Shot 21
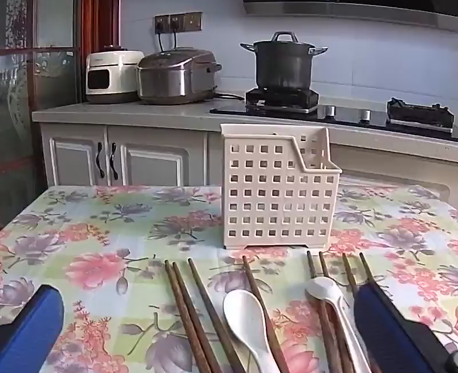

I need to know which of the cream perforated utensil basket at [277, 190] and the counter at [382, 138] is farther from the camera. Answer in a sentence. Out of the cream perforated utensil basket at [277, 190] and the counter at [382, 138], the one further from the camera is the counter.
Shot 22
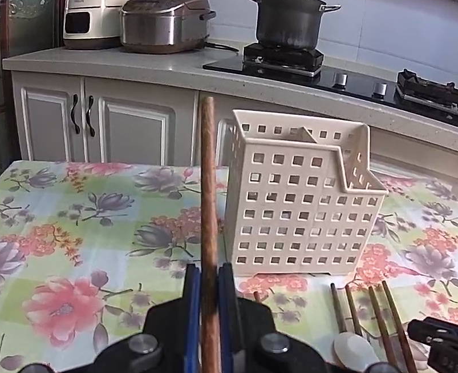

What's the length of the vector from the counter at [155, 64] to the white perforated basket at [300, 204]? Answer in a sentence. distance from the counter at [155, 64] to the white perforated basket at [300, 204] is roughly 73.8 cm
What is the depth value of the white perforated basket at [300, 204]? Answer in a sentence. Measured from the camera, the white perforated basket at [300, 204] is 31.3 cm away.
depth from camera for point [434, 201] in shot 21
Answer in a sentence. Along the camera's viewing axis, point [434, 201] in shot 21 is 64.2 cm out.
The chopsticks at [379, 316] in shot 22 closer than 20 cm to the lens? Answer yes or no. no
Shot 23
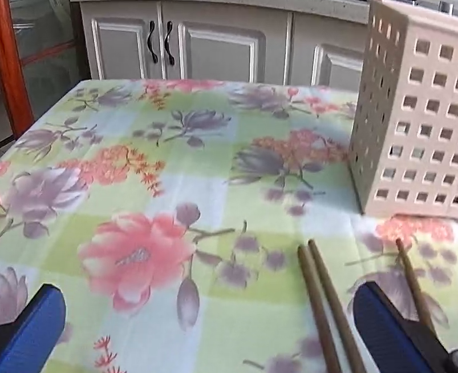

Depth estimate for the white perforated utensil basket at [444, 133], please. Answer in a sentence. From the viewpoint of this photo, the white perforated utensil basket at [444, 133] is 20.3 cm away.
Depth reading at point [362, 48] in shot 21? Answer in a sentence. The distance between the lens and point [362, 48] in shot 21 is 126.9 cm.
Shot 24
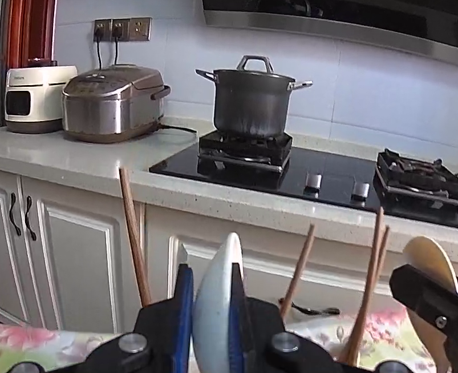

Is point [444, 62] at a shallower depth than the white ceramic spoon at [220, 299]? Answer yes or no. no
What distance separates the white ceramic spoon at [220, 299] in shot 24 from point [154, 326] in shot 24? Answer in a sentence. The distance of the white ceramic spoon at [220, 299] in shot 24 from point [154, 326] in shot 24 is about 2.2 cm.
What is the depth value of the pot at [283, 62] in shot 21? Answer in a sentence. The camera sees the pot at [283, 62] in shot 21 at a depth of 106.6 cm.
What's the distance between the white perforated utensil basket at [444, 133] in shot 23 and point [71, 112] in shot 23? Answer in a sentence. The white perforated utensil basket at [444, 133] in shot 23 and point [71, 112] in shot 23 are 39.2 cm apart.
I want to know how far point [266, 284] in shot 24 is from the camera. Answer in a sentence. The distance from the camera to point [266, 284] in shot 24 is 69.9 cm.
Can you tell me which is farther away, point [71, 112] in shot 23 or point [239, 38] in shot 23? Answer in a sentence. From the camera's viewpoint, the farther of point [71, 112] in shot 23 and point [239, 38] in shot 23 is point [239, 38] in shot 23.
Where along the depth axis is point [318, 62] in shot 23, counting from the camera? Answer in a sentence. Point [318, 62] in shot 23 appears at a camera distance of 73.6 cm.
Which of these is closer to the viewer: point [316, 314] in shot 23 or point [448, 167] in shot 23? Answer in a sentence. For point [316, 314] in shot 23 versus point [448, 167] in shot 23, closer to the camera is point [316, 314] in shot 23.
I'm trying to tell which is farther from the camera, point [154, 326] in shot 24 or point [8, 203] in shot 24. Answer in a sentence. As for point [154, 326] in shot 24 and point [8, 203] in shot 24, the farther away is point [8, 203] in shot 24.
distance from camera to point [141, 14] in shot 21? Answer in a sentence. The range from the camera to point [141, 14] in shot 21 is 160.0 cm.
